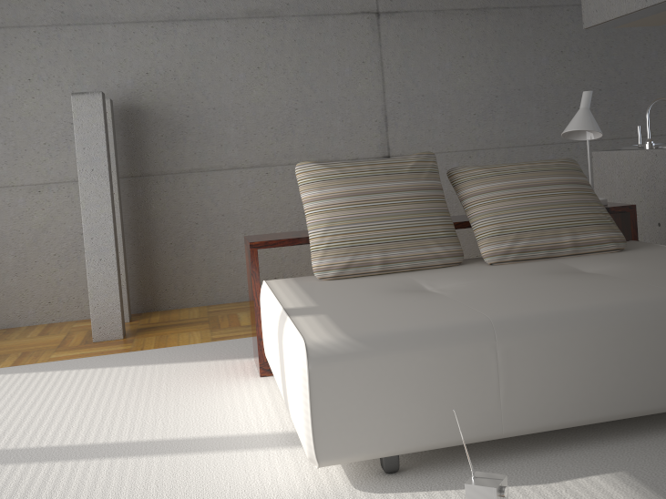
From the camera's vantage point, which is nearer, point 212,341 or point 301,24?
point 212,341

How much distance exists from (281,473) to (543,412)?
3.17 feet

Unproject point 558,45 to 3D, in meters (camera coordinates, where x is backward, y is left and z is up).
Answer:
(-6.96, -2.00, 1.80)

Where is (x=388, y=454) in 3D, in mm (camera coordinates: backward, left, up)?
(-2832, -193, -702)

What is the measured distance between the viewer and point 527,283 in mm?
3482

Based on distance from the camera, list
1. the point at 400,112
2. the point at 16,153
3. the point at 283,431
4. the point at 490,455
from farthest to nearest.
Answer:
the point at 400,112 > the point at 16,153 > the point at 283,431 > the point at 490,455

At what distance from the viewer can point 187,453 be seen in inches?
130

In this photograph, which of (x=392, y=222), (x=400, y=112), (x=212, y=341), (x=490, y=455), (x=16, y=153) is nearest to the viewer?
(x=490, y=455)

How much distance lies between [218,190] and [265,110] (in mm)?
761

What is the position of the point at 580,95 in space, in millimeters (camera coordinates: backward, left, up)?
(-7039, -2218, 1378)

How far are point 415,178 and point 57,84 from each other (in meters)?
3.40

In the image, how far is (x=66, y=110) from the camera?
630 cm

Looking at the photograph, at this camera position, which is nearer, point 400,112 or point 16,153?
point 16,153

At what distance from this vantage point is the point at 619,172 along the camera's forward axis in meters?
5.80

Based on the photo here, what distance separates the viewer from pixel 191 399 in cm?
405

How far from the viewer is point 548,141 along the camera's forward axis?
703 cm

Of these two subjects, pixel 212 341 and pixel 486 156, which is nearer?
pixel 212 341

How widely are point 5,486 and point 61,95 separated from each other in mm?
3871

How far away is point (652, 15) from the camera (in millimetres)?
5519

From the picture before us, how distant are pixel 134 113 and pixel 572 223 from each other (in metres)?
3.73

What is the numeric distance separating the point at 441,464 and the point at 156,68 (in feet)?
14.6

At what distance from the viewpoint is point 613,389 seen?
2.94 metres

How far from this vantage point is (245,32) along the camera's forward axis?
21.2 ft
